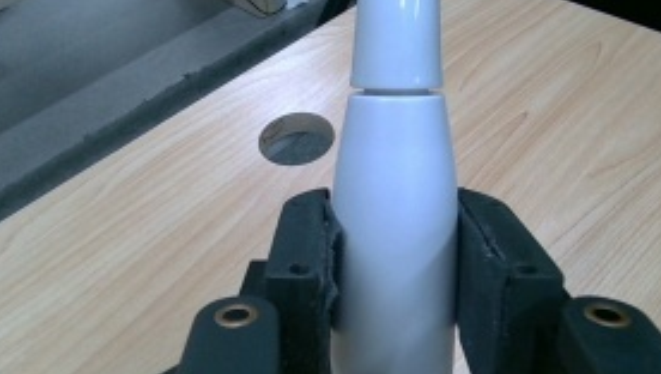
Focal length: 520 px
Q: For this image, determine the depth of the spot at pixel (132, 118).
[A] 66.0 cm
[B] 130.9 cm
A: B
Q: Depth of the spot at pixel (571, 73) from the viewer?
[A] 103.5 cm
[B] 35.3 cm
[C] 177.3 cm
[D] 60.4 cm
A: B
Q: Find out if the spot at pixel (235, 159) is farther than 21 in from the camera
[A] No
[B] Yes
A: A
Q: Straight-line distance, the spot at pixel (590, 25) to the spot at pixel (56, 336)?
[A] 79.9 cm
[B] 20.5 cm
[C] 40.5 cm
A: C
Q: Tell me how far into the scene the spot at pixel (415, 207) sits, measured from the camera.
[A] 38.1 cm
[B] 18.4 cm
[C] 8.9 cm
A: C
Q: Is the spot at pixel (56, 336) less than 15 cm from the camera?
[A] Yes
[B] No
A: B
